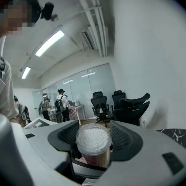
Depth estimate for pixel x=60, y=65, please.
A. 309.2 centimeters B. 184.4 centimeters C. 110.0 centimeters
A
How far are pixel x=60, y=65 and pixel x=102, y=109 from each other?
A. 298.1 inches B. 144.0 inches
B
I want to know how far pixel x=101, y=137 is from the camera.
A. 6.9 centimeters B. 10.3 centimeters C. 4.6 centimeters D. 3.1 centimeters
A
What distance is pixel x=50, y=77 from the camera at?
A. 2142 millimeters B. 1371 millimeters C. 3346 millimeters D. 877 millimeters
C
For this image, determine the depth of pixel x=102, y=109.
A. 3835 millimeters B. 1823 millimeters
B
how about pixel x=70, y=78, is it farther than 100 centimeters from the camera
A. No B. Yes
B
